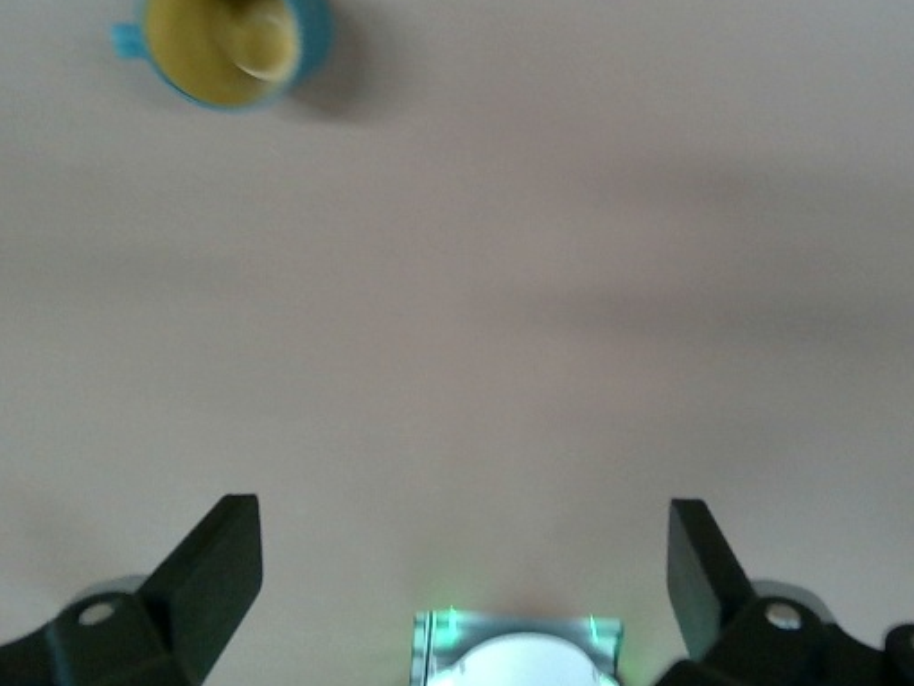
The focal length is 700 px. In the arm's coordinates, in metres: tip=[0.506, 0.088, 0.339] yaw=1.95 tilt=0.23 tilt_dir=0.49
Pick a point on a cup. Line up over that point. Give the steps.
Cup: at (236, 26)
Spot straight below the gripper: (482, 180)
Error right in the image: about -0.155 m
Error up in the image: about 0.106 m
Image right, in the arm's axes = (cos(yaw), sin(yaw)) = (cos(1.95), sin(1.95)) = (-0.370, 0.929)
Image up, in the arm's axes = (-sin(yaw), cos(yaw)) = (-0.929, -0.370)
Move = error right * image right + error up * image up = -0.155 * (-0.370, 0.929) + 0.106 * (-0.929, -0.370) = (-0.041, -0.183) m
New position = tip + move = (0.506, 0.088) + (-0.041, -0.183) = (0.465, -0.095) m
Distance to move = sqrt((-0.041)^2 + (-0.183)^2) = 0.188 m
Already lined up (within 0.02 m)? 0.188 >= 0.02, so no
